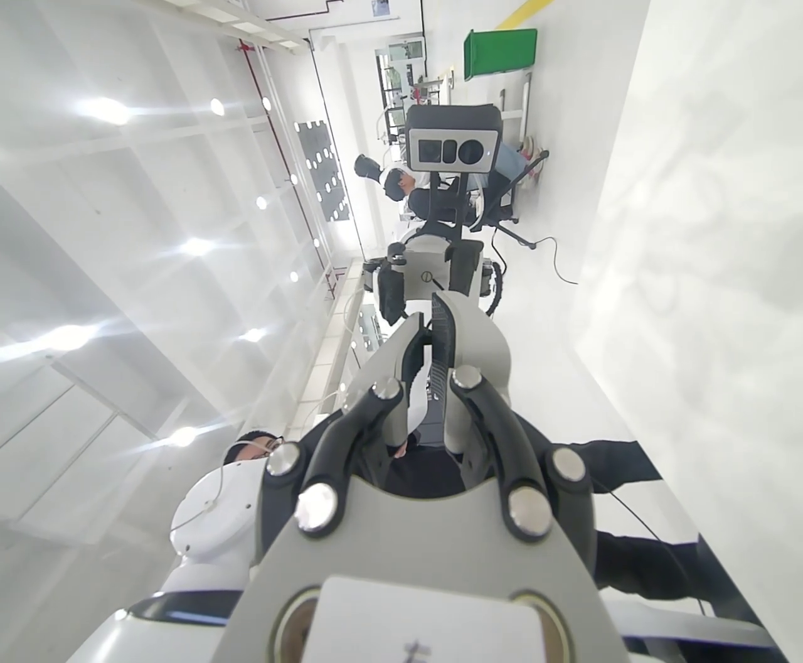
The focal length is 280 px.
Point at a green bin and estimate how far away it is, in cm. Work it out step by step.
Pixel: (499, 53)
Edges: (463, 56), (535, 53)
Span in pixels = √((535 − 463)² + (56 − 53)²) = 72 px
Actual span ≈ 49.0 cm
Distance from the camera = focal length × actual span ÷ span in pixels = 280 × 49.0 ÷ 72 = 190.6 cm
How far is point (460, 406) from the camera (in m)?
0.085
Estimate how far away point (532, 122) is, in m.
2.107
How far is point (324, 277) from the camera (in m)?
6.999
